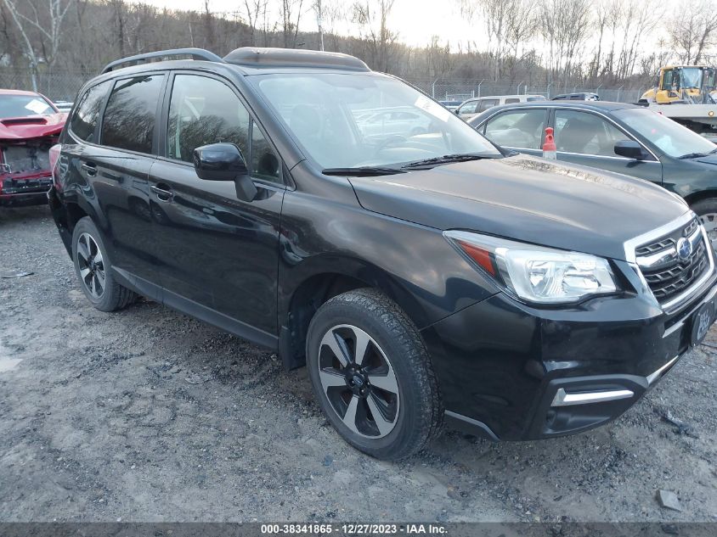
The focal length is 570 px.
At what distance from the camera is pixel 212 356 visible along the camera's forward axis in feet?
12.6

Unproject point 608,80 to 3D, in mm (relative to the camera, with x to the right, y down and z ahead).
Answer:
(24448, -18427, 55425)

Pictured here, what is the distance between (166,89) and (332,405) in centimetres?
223

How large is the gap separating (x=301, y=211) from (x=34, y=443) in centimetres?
181

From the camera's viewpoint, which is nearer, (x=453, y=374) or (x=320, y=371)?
(x=453, y=374)

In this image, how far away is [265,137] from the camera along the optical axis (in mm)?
2896

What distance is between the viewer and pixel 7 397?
3.34m

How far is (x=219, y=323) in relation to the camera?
3308mm

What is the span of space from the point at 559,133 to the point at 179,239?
15.5 feet

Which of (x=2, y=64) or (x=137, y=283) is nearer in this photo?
(x=137, y=283)

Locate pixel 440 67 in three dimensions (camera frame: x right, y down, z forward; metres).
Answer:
(7.37, -18.09, 50.94)

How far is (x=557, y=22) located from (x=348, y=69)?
181ft

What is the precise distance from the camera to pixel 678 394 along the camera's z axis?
3.23 metres

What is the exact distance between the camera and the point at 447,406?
234 cm

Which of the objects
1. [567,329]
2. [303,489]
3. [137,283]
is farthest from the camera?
[137,283]

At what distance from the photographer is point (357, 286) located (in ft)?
8.80

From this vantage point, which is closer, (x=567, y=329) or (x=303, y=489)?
(x=567, y=329)

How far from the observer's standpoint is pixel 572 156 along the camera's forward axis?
624 centimetres

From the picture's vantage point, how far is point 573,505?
2.40 meters

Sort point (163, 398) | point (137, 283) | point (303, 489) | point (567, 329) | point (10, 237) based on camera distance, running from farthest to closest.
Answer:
point (10, 237)
point (137, 283)
point (163, 398)
point (303, 489)
point (567, 329)

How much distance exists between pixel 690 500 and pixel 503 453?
79 centimetres

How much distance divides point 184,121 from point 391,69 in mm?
45276

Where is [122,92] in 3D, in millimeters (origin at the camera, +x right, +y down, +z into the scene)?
(-1666, -1249, 4007)
